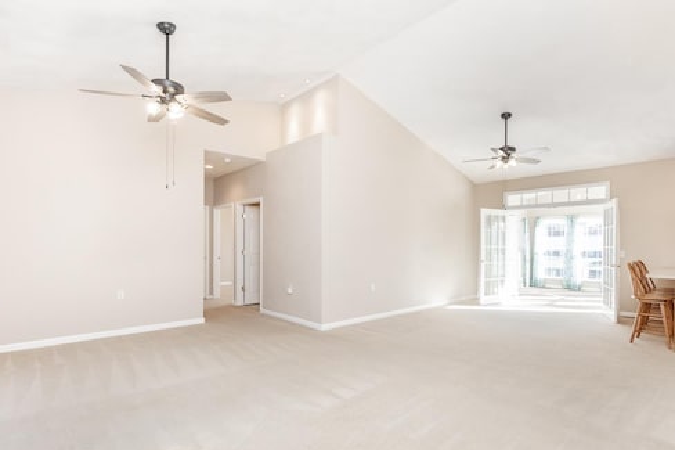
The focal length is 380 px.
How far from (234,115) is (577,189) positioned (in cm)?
658

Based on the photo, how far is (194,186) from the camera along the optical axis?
6.07 metres

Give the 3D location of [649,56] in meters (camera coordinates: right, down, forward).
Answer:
(3.41, -1.84, 3.99)

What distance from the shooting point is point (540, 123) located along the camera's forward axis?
5.72 metres

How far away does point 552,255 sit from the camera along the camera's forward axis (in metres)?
10.2

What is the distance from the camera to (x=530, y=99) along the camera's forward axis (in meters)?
5.17

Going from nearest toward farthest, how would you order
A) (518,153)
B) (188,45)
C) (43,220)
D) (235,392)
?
(235,392)
(188,45)
(43,220)
(518,153)

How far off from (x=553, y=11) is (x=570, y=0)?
174 mm

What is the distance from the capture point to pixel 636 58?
13.4 feet

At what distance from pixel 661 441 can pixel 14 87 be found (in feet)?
23.0

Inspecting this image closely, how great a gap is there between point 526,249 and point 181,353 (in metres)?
9.60

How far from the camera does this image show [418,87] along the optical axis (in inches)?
221

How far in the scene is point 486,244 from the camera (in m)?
8.12

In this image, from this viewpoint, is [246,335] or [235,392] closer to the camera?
[235,392]

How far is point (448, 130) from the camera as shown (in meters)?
6.59

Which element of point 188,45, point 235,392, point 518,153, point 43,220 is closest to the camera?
point 235,392

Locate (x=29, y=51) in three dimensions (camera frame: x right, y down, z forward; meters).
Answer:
(-2.91, -1.64, 3.94)

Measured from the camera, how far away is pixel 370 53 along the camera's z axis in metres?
5.07

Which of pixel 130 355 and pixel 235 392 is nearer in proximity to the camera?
pixel 235 392

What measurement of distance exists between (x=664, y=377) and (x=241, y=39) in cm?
540

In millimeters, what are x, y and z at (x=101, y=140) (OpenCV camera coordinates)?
(-3086, -1100, 5342)

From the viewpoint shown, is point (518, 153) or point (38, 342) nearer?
point (38, 342)

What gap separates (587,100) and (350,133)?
3.30m
